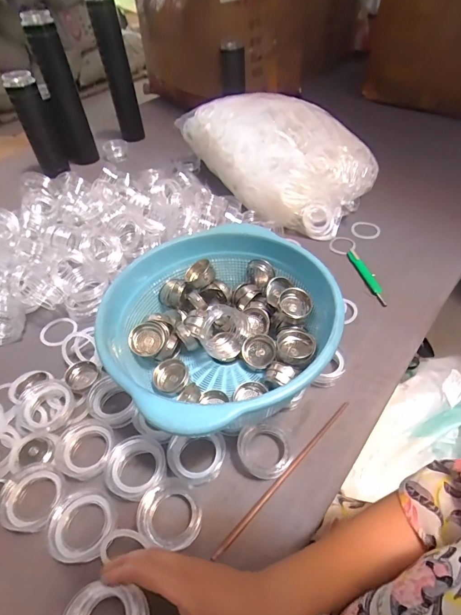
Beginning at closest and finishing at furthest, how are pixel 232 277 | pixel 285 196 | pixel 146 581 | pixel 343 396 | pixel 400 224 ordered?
pixel 146 581
pixel 343 396
pixel 232 277
pixel 285 196
pixel 400 224

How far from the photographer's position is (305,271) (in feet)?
1.56

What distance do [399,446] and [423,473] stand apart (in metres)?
0.55

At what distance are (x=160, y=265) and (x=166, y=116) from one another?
0.90m

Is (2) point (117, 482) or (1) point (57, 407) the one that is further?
(1) point (57, 407)

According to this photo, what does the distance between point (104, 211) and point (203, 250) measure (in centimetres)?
32.1

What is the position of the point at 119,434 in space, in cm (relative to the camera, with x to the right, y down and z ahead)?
(-14.7, 16.8, 47.3)

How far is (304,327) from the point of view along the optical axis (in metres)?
0.48

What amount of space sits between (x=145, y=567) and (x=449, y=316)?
149.6cm

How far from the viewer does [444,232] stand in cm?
100.7

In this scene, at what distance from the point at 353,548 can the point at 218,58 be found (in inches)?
44.92

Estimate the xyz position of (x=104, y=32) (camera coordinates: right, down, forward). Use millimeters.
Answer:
(-326, -714, 951)

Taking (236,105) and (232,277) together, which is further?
(236,105)

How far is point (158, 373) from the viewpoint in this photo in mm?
462

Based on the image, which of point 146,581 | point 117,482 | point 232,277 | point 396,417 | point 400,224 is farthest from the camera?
point 400,224

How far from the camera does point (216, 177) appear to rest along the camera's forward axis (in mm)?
883

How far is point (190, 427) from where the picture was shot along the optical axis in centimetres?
32.1

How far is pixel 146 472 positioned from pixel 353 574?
0.26 meters

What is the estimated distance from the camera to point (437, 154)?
3.274ft

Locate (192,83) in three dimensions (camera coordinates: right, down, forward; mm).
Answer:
(-118, -693, 1124)

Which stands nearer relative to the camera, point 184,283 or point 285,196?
point 184,283

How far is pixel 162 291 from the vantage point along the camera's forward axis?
529 millimetres

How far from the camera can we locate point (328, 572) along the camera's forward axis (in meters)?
0.29
